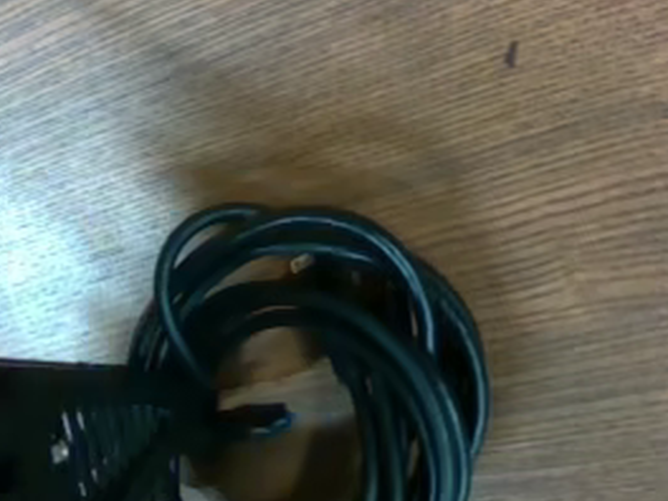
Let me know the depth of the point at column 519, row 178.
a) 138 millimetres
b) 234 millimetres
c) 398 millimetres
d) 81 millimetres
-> b
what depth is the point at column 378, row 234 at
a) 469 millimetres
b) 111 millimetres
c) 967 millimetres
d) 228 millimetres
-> d
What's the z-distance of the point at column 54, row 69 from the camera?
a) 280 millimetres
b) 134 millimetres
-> a
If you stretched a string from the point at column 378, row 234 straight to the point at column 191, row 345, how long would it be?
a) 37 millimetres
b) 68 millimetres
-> b
